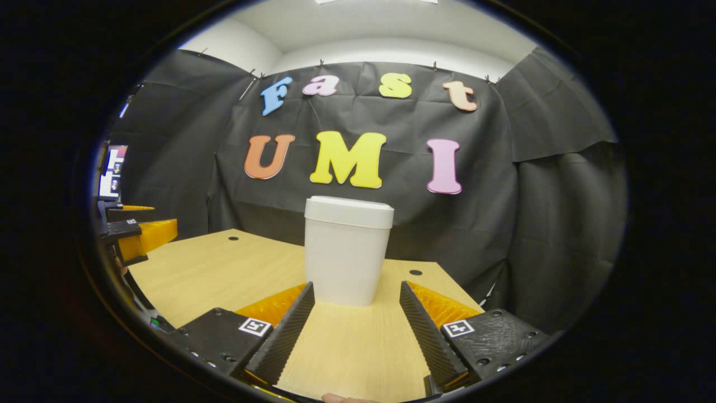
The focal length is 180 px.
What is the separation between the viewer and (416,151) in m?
0.784

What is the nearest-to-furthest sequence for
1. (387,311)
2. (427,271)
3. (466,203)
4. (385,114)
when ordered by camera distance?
(387,311) < (427,271) < (466,203) < (385,114)

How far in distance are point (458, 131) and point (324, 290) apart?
95.1 cm

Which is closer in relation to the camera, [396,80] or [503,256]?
[503,256]

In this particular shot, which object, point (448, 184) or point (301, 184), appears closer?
point (448, 184)

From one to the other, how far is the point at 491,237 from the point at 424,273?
16.87 inches

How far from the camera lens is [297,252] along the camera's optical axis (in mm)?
750

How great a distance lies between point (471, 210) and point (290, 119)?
1118 mm

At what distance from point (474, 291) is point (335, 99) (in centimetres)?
144.9

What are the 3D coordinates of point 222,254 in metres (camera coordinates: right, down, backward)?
(-0.557, 0.213, -0.540)

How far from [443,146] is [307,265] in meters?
0.791

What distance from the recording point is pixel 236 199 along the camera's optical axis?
2.839 ft

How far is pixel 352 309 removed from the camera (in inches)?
15.51

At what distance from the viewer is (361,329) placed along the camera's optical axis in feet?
1.013

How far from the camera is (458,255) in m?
0.756

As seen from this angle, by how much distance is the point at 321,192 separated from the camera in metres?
0.850

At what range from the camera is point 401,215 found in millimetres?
792

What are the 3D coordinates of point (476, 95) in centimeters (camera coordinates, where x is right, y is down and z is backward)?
(69.2, -75.6, -67.3)

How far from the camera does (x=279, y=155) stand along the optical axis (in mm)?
867

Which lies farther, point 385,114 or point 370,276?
point 385,114

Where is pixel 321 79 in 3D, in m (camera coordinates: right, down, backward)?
(-0.246, -0.937, -0.847)

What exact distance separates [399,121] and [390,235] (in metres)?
0.650

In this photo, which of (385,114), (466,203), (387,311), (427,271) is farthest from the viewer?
(385,114)
